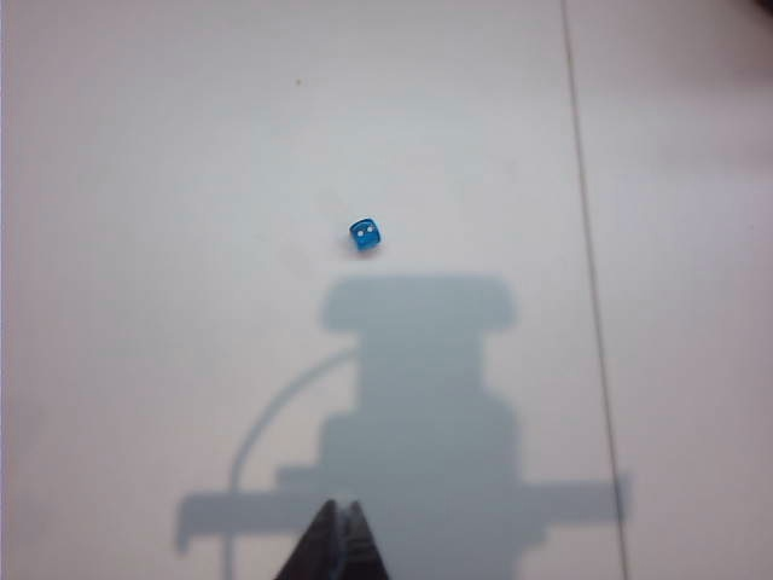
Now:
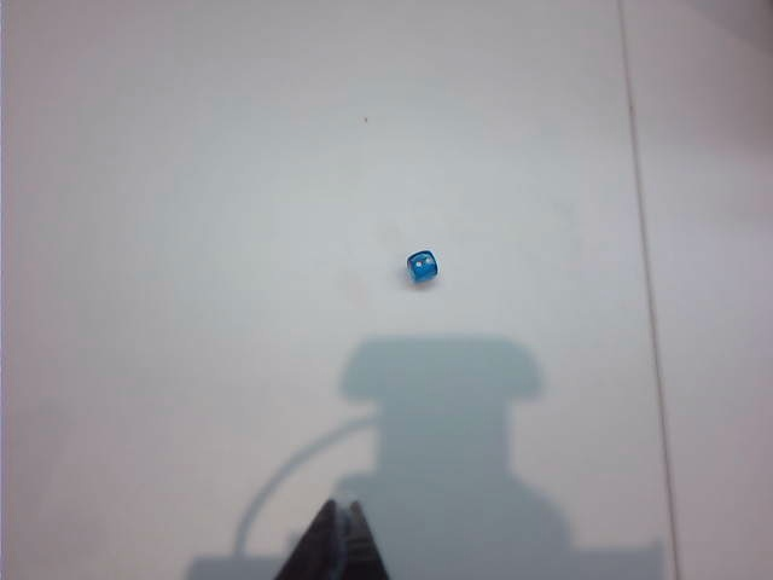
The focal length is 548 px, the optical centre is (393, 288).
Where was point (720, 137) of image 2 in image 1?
[656, 91]
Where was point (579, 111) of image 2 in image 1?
[518, 68]
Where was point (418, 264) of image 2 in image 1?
[360, 232]
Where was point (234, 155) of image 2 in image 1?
[166, 125]
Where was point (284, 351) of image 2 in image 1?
[230, 325]
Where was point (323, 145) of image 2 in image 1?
[258, 112]
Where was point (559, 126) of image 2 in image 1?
[498, 84]
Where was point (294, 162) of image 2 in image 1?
[229, 131]
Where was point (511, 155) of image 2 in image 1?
[451, 116]
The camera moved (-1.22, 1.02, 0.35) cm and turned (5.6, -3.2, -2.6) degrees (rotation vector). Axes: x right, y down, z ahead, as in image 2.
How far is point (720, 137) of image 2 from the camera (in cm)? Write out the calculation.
Match in image 1: (656, 91)
Lens distortion: small
Without the rotation = (656, 91) rotated by (-5.6, 3.2, 2.6) degrees = (694, 158)
Parallax in x = 694 − 720 = -26 px
Pixels from centre = 694 − 393 = 301 px
Depth = (focal length × move right − pixels from centre × move ahead) ÷ parallax = (548 × (-1.22) − 301 × 0.35) ÷ (-26) = (-668.56 − 105.35) ÷ (-26) = -773.91 ÷ (-26) = 29.8 cm
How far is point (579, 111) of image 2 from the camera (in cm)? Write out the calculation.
Match in image 1: (518, 68)
Lens distortion: small
Without the rotation = (518, 68) rotated by (-5.6, 3.2, 2.6) degrees = (554, 132)
Parallax in x = 554 − 579 = -25 px
Pixels from centre = 554 − 393 = 161 px
Depth = (focal length × move right − pixels from centre × move ahead) ÷ parallax = (548 × (-1.22) − 161 × 0.35) ÷ (-25) = (-668.56 − 56.35) ÷ (-25) = -724.91 ÷ (-25) = 29.0 cm
